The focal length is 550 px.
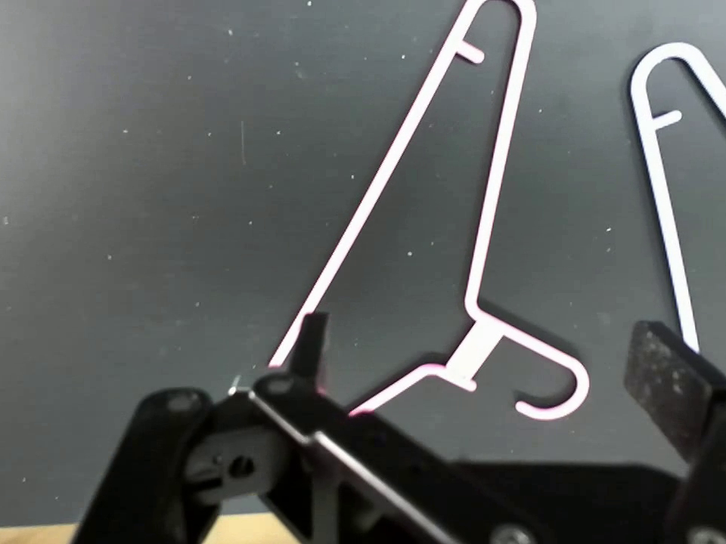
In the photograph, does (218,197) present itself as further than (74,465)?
No

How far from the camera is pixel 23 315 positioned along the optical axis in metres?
0.38

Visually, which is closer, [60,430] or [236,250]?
[236,250]

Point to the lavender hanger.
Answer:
(669, 220)

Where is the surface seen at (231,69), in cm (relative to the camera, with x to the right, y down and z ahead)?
(-7.3, -11.2, 30.9)

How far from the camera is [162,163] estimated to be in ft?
1.09

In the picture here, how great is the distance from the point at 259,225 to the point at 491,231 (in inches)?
5.62

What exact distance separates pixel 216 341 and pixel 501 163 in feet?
0.72

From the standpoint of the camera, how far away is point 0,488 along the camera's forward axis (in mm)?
451

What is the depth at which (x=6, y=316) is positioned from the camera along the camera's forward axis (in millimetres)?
383

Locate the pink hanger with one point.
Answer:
(476, 350)

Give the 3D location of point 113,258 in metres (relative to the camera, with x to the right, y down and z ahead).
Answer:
(-0.159, -0.008, 0.360)

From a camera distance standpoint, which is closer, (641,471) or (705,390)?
(641,471)

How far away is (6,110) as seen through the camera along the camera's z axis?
12.81 inches

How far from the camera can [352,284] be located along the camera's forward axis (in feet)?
1.17

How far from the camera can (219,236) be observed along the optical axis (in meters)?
0.35

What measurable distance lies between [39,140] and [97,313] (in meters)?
0.12

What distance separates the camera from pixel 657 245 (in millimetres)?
333

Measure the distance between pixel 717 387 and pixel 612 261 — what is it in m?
0.23
